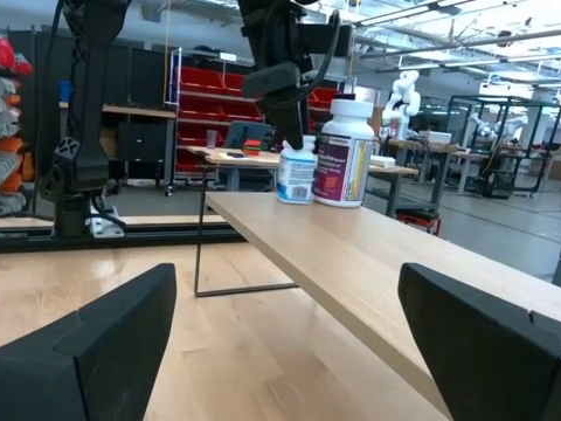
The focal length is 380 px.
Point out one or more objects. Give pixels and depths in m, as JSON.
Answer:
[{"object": "blue label", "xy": [296, 171], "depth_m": 0.454}, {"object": "larger white-capped bottle", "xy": [343, 153], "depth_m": 0.468}]

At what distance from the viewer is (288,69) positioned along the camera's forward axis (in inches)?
14.47

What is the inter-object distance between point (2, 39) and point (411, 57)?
15.021 ft

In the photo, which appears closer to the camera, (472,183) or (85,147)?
(85,147)

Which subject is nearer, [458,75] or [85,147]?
[85,147]

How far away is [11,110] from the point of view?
7.699 feet

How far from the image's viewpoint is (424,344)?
96 mm

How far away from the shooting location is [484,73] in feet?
16.952

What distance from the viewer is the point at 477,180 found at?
17.447 ft

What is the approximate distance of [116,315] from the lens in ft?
0.228

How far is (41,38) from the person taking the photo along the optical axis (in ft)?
10.496

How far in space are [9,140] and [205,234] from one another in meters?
2.721

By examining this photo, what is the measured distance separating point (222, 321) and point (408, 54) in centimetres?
534.5

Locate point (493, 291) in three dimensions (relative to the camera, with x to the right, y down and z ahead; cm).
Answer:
(15.1, 5.8, 28.0)

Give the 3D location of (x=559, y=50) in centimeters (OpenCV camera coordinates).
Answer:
(345.9, -198.9, 496.9)

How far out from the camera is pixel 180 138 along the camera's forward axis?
3785mm

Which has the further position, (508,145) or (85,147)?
(508,145)

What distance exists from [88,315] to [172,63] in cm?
400.2
